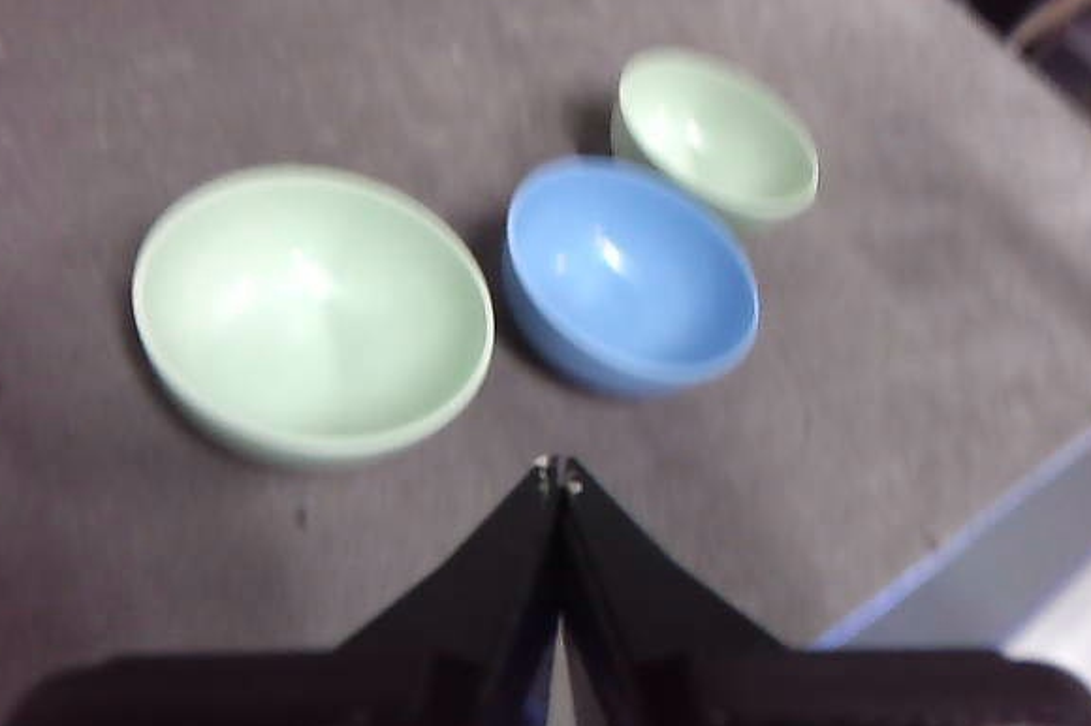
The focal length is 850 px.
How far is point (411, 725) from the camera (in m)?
0.052
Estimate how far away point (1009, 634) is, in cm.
44.7
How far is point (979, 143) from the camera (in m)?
0.771
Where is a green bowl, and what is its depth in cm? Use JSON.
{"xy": [313, 309], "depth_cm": 38.5}
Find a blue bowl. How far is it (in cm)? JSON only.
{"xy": [631, 271], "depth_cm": 47.7}
